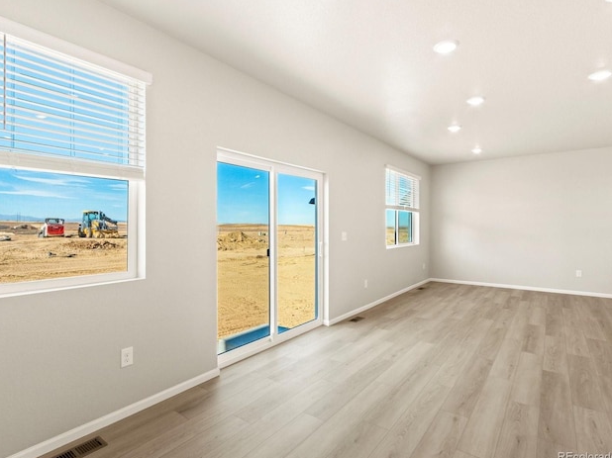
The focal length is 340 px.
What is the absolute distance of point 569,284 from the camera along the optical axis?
6473 millimetres

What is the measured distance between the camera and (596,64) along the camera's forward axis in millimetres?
2970

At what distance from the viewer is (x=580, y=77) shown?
323 centimetres

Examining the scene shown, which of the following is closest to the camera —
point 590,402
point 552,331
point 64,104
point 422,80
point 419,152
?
point 64,104

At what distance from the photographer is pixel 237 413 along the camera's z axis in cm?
238

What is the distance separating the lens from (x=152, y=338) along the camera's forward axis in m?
2.48

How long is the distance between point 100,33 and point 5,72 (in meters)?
0.62

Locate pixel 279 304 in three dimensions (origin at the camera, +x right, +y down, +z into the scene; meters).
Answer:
(-0.29, 0.84, 3.83)

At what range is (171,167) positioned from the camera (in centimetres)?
261

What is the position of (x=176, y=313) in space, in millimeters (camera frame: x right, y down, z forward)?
(-1001, 651, 2646)

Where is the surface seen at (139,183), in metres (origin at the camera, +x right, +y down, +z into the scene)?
(-1.21, -0.33, 2.47)

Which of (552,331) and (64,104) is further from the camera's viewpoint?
(552,331)

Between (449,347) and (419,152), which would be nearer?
(449,347)

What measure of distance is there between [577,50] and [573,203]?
4.74 metres

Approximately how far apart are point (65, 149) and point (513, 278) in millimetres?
7673

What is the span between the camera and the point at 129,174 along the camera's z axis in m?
2.33

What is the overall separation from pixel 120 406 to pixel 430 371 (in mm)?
2499

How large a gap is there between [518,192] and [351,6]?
20.4 ft

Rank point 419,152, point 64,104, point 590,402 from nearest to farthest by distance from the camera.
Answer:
point 64,104 < point 590,402 < point 419,152

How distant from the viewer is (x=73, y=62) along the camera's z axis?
82.2 inches

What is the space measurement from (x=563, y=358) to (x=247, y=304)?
3.18 metres

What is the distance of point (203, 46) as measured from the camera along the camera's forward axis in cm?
274

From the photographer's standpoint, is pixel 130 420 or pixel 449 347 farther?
pixel 449 347
